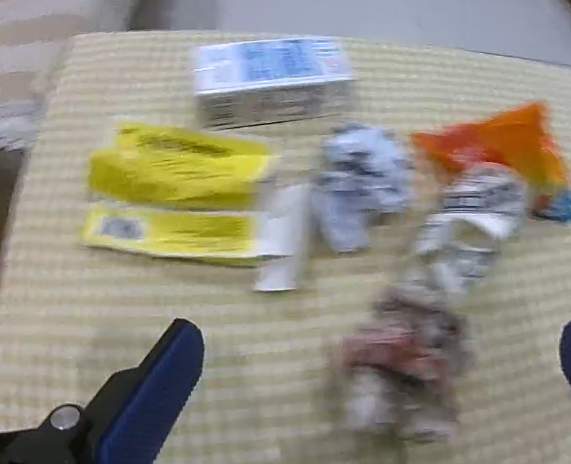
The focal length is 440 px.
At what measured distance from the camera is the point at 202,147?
0.827ft

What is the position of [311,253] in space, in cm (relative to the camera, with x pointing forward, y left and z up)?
(27.1, -1.6, -1.3)

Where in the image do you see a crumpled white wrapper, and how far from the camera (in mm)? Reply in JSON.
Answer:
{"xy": [477, 214], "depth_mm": 242}

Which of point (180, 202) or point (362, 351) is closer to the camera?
point (362, 351)

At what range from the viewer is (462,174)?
0.271 metres

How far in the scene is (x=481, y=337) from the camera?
25.0 cm

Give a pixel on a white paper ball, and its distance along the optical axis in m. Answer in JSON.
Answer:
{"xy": [362, 185], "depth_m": 0.241}

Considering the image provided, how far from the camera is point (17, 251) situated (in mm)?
253

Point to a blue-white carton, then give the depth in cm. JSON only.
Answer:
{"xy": [272, 81], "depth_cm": 28.4}

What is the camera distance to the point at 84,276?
0.251 metres

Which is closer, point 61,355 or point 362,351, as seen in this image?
point 362,351

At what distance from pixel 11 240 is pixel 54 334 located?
0.074 meters

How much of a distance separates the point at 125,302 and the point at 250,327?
75 mm

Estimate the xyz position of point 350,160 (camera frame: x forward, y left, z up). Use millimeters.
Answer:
(244, -36, 40)

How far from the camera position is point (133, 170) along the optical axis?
24.8cm

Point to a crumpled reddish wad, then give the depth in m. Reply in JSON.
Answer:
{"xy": [401, 372], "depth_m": 0.193}

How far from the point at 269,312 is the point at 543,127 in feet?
0.629

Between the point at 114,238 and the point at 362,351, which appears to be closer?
the point at 362,351

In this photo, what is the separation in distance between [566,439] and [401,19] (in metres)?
1.188

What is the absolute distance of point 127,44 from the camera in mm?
349

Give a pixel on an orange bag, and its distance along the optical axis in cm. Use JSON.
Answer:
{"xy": [495, 149], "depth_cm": 24.7}

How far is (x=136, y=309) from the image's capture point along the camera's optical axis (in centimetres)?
24.5
